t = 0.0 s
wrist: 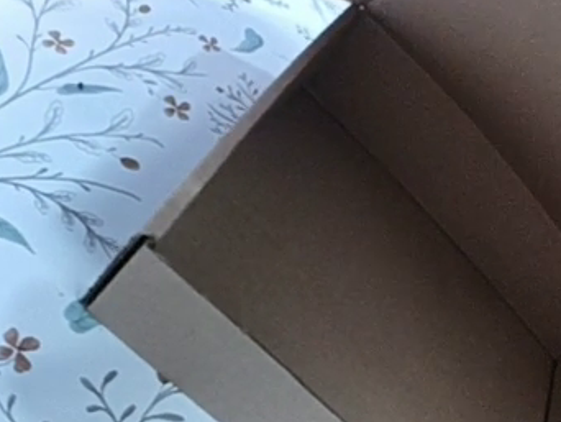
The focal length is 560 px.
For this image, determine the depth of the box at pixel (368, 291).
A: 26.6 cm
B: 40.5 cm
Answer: A
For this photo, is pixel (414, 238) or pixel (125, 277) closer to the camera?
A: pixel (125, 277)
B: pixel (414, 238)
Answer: A
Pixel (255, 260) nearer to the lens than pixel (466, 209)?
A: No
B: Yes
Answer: B
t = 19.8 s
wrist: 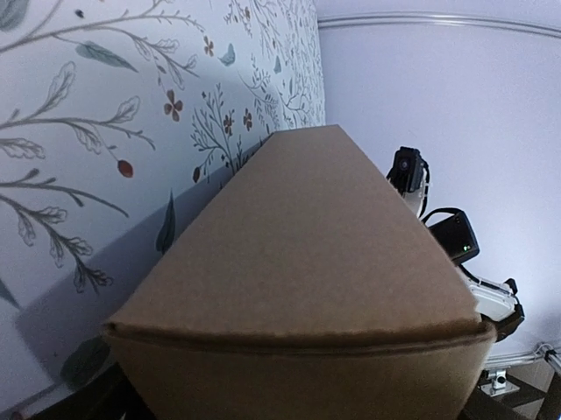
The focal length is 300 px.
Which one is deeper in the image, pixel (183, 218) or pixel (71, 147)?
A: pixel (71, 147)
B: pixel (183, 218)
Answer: B
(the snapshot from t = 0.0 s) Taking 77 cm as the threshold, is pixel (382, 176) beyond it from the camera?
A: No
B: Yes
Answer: A
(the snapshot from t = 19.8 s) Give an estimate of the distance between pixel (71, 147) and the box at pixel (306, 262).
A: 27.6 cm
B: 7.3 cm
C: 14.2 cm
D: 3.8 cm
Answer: B
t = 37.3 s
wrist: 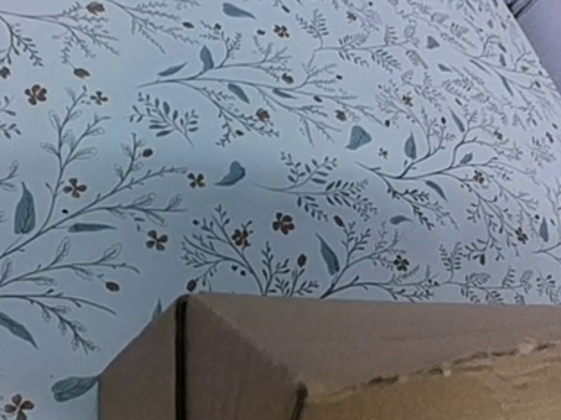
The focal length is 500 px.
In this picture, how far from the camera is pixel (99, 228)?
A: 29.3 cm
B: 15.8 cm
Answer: A
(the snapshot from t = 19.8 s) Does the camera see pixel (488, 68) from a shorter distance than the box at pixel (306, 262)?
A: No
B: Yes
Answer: A
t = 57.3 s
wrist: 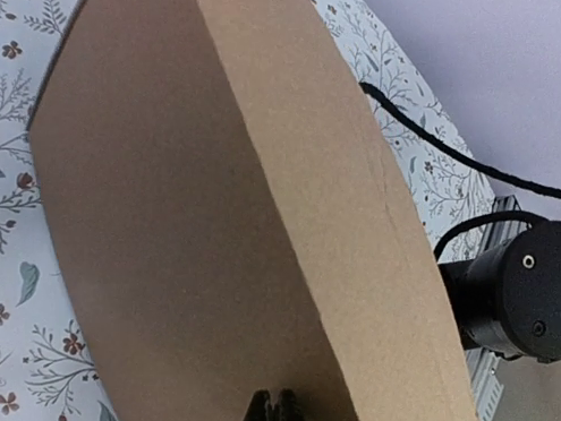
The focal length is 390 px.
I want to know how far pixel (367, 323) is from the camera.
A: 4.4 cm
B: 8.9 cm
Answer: B
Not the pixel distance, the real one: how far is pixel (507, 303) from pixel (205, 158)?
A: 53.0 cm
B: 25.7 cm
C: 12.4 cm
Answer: C
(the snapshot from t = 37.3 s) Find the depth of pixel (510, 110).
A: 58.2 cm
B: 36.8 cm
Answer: A
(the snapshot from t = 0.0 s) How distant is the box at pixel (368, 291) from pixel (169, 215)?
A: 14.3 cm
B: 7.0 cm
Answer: A
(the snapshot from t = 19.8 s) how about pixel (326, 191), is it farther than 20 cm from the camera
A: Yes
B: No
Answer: B
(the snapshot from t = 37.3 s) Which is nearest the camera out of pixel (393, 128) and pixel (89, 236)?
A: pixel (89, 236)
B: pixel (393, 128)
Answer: A
